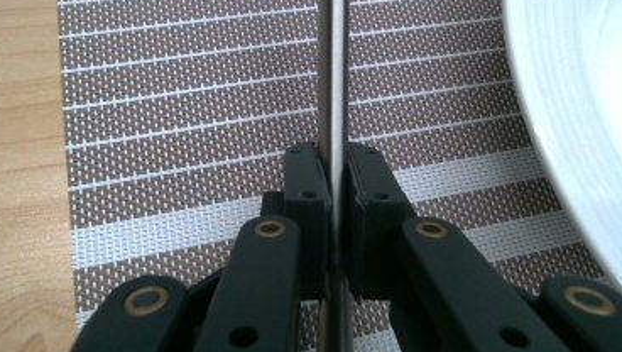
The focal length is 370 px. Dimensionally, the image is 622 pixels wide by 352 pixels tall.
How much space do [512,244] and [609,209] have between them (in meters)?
0.034

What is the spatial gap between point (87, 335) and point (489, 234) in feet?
0.360

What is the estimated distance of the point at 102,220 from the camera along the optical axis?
10.5cm

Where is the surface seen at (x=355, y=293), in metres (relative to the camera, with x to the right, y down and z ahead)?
(0.010, 0.027, 0.085)

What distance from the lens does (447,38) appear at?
5.28 inches

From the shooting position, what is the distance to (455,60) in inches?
5.20

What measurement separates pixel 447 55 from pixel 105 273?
0.131 metres

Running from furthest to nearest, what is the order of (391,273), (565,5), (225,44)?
(225,44), (565,5), (391,273)

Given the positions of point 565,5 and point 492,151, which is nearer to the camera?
point 565,5

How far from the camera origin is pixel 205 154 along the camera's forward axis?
113 mm

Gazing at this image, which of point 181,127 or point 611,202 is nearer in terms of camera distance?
point 611,202

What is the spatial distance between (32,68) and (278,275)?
111 millimetres

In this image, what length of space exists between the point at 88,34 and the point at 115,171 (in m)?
0.049

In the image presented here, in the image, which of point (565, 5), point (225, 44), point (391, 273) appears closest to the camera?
point (391, 273)

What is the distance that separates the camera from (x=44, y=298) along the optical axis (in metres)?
0.098

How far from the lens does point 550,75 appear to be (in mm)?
92

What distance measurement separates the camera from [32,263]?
10.0 centimetres

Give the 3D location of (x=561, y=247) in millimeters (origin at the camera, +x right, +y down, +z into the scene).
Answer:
(80, 23, 118)

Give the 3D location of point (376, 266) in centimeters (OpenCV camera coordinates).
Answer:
(1.4, 2.0, 8.1)

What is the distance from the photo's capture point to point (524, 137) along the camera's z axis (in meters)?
0.127

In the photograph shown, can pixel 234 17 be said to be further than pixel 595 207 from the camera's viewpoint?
Yes

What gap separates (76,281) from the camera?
0.100 metres

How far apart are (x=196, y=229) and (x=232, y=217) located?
1.1cm
